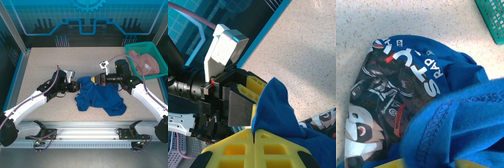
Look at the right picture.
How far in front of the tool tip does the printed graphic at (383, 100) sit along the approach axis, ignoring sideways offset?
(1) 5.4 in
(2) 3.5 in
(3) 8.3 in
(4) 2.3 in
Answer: 1
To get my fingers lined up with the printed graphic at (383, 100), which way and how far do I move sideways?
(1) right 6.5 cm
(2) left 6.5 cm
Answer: 2
